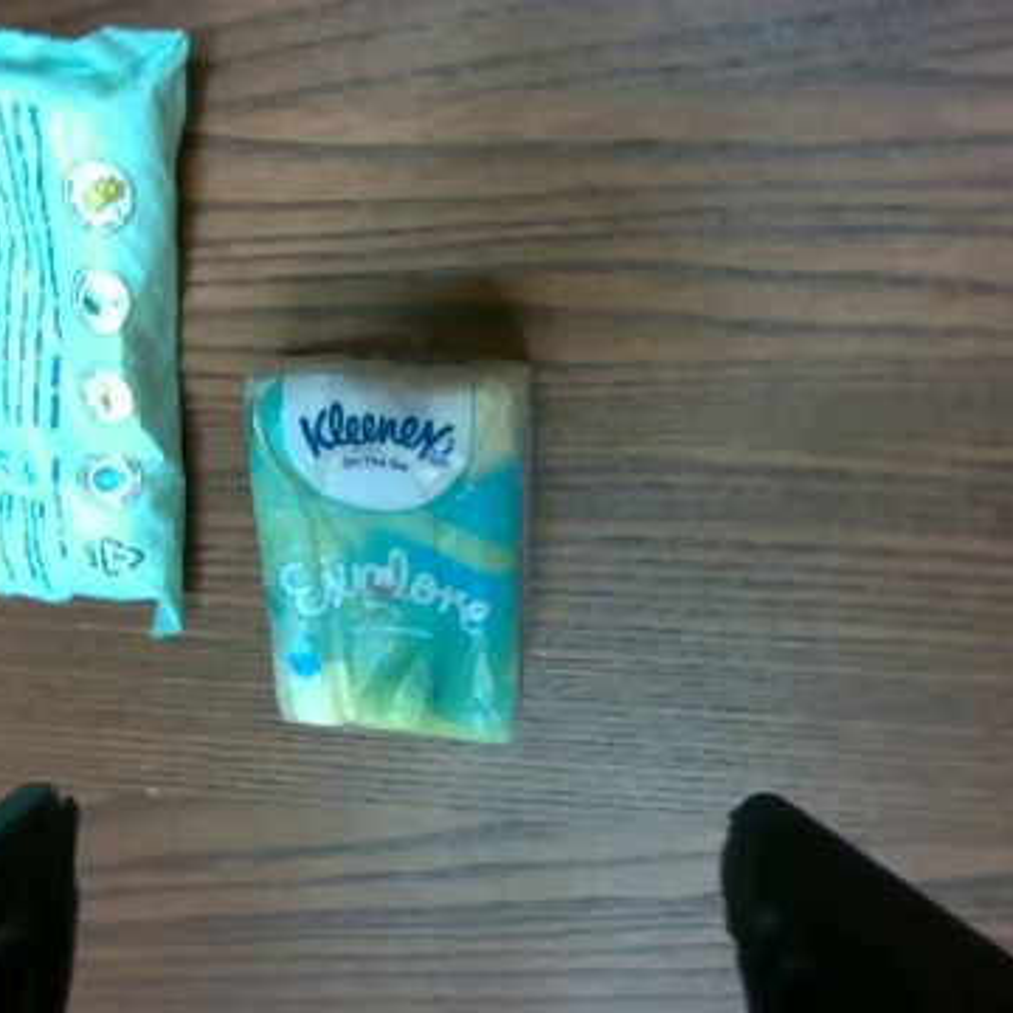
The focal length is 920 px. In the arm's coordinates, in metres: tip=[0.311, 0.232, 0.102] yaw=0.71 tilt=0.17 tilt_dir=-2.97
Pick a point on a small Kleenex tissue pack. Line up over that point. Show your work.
Small Kleenex tissue pack: pixel (392, 440)
Where the gripper would land: (491, 549)
Gap right in the image ≈ -0.019 m
Gap up in the image ≈ 0.020 m
Image right, in the arm's axes = (cos(yaw), sin(yaw)) = (cos(0.71), sin(0.71)) = (0.758, 0.652)
Image up, in the arm's axes = (-sin(yaw), cos(yaw)) = (-0.652, 0.758)
Move = gap right × image right + gap up × image up = -0.019 × (0.758, 0.652) + 0.020 × (-0.652, 0.758) = (-0.027, 0.003) m
Goal = tip + move = (0.311, 0.232) + (-0.027, 0.003) = (0.284, 0.235) m
Distance to move = √((-0.027)² + 0.003²) = 0.027 m
Lined up already (within 0.02 m)? 0.027 ≥ 0.02, so no
